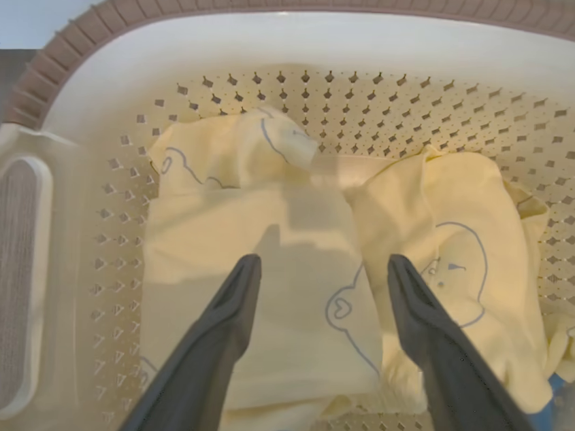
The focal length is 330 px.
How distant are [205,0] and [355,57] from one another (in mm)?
68

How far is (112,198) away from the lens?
17.1 cm

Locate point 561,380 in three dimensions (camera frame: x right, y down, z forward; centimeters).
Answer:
(13.5, 8.2, 14.6)

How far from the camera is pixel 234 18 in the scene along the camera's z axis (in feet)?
0.46

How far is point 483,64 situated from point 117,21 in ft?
0.51

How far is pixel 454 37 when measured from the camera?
135 millimetres

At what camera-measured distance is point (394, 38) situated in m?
0.14

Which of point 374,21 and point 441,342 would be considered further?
point 374,21

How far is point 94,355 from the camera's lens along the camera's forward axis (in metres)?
0.16

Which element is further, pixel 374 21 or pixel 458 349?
pixel 374 21

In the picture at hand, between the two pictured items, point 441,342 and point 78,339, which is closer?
point 441,342

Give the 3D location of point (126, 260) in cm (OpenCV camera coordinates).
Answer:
(-7.6, 2.2, 16.8)

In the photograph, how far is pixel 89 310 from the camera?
162 millimetres

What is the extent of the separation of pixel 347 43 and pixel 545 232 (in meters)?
0.14

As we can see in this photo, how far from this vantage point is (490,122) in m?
0.17

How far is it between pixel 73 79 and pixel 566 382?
0.871 ft

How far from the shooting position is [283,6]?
13.5 cm

